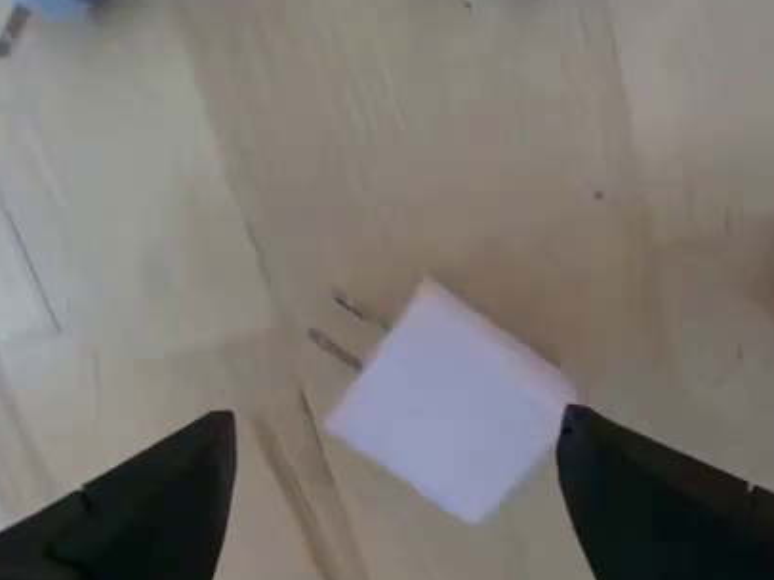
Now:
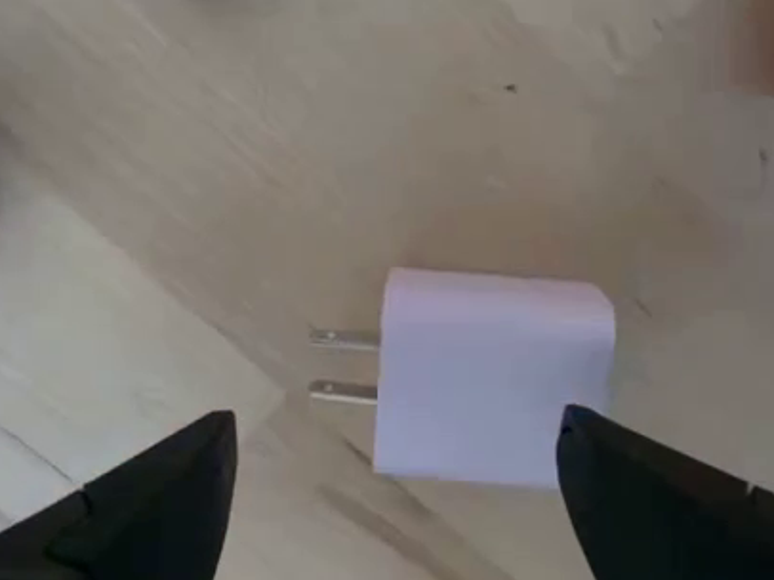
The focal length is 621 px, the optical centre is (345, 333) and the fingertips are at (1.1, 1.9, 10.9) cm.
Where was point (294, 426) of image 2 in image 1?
[266, 354]
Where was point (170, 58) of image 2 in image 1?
[361, 17]
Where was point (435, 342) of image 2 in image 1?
[441, 355]
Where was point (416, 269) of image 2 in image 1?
[443, 288]
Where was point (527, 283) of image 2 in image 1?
[522, 349]
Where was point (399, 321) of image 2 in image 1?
[413, 328]
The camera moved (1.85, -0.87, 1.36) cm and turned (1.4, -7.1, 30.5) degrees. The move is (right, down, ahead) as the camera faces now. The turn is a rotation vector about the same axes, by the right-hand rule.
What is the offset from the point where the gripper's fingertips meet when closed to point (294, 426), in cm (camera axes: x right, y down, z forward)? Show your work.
Match in image 1: (266, 354)
Lens distortion: small
With the camera's turn undone = (266, 354) rotated by (-1.4, 7.1, -30.5) degrees = (365, 385)
Parallax in x = 365 - 294 = 71 px
Pixels from centre = 365 - 345 = 20 px
Depth = (focal length · move right - pixels from centre · move ahead) / parallax = (621 · 1.85 - 20 · 1.36) / 71 = (1148.85 - 27.2) / 71 = 1121.65 / 71 = 15.8 cm
Right of the camera = (x - centre x) · depth / focal length = (294 - 345) · 15.8 / 621 = -1.3 cm
Down from the camera = (y - centre y) · depth / focal length = (426 - 333) · 15.8 / 621 = 2.4 cm
Offset = (right, down, depth) - fingertips = (-1.3, 2.4, 15.8) - (1.1, 1.9, 10.9) = (-2.4, 0.5, 4.9) cm
Is that point where the fingertips would close? no
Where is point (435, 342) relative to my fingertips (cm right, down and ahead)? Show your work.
Match in image 1: (441, 355)
Lens distortion: small
With the camera's turn undone = (441, 355) rotated by (-1.4, 7.1, -30.5) degrees = (520, 297)
Parallax in x = 520 - 435 = 85 px
Pixels from centre = 520 - 345 = 175 px
Depth = (focal length · move right - pixels from centre · move ahead) / parallax = (621 · 1.85 - 175 · 1.36) / 85 = (1148.85 - 238) / 85 = 910.85 / 85 = 10.7 cm
Right of the camera = (x - centre x) · depth / focal length = (435 - 345) · 10.7 / 621 = 1.6 cm
Down from the camera = (y - centre y) · depth / focal length = (342 - 333) · 10.7 / 621 = 0.2 cm
Offset = (right, down, depth) - fingertips = (1.6, 0.2, 10.7) - (1.1, 1.9, 10.9) = (0.5, -1.7, -0.2) cm
Is that point where the fingertips would close? maybe
